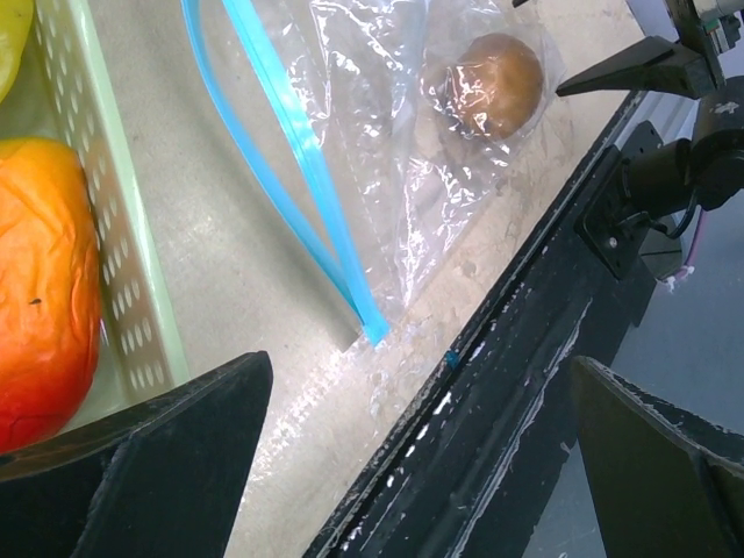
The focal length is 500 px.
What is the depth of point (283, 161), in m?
0.287
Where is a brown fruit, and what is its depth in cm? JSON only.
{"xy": [496, 72], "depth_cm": 34.8}
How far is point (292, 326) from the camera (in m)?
0.271
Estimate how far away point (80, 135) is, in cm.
18.7
